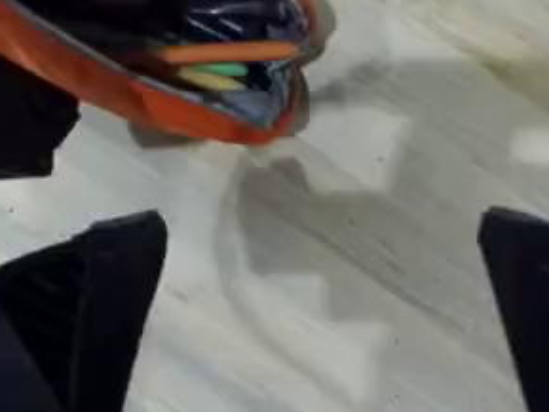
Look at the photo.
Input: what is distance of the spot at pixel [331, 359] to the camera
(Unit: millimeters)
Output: ~418 millimeters
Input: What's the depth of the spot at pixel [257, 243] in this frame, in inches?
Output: ~16.2 inches
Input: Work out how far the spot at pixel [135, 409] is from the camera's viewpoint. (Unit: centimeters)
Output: ~43.8 centimeters
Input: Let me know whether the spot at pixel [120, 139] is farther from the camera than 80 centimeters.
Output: Nope
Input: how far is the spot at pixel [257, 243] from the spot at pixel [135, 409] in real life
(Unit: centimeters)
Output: ~13.0 centimeters
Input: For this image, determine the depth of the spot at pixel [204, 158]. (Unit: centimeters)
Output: ~40.7 centimeters
